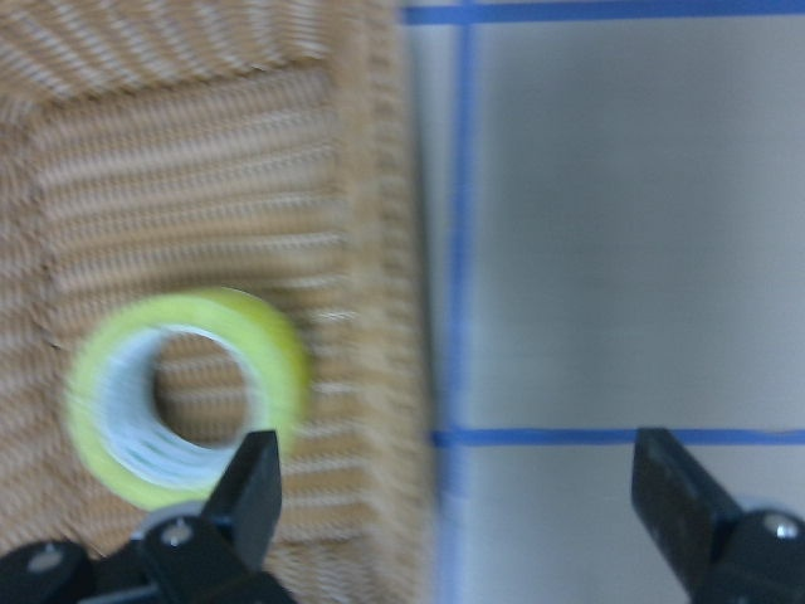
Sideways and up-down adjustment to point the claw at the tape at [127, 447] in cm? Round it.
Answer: left: 16, down: 7
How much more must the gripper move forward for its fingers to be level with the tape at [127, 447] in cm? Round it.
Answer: 13
